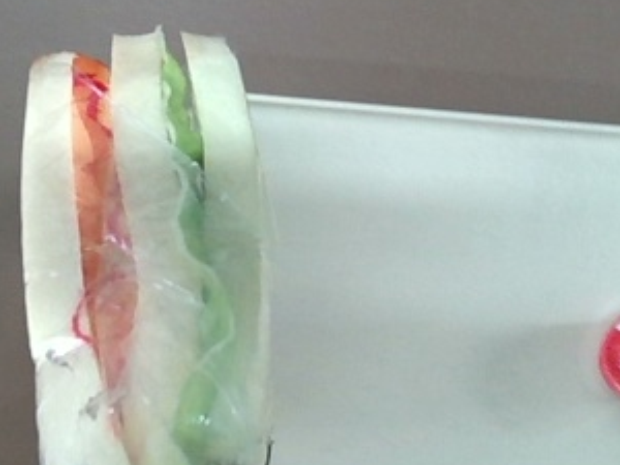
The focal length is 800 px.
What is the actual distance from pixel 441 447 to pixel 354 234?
12.3 cm

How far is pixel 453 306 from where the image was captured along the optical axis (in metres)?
0.417

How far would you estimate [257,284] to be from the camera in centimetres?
14.4

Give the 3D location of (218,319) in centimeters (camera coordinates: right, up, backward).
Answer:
(-1.6, -1.4, -13.6)

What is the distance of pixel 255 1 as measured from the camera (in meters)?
0.373

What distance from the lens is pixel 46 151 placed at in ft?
0.510

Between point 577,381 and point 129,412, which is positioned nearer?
point 129,412

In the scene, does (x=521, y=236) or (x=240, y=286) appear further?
(x=521, y=236)

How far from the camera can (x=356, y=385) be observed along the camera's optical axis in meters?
0.417

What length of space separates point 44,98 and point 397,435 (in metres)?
0.309

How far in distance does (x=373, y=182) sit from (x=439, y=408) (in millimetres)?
123

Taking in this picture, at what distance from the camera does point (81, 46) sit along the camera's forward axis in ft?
1.194

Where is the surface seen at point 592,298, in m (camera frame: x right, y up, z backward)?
(0.141, -0.033, -0.427)

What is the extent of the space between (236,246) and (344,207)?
9.90 inches

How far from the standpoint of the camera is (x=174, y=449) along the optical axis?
0.118 metres

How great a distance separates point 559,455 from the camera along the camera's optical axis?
1.451 feet

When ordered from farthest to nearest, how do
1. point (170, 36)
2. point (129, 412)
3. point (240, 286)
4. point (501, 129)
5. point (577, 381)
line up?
point (577, 381), point (501, 129), point (170, 36), point (240, 286), point (129, 412)
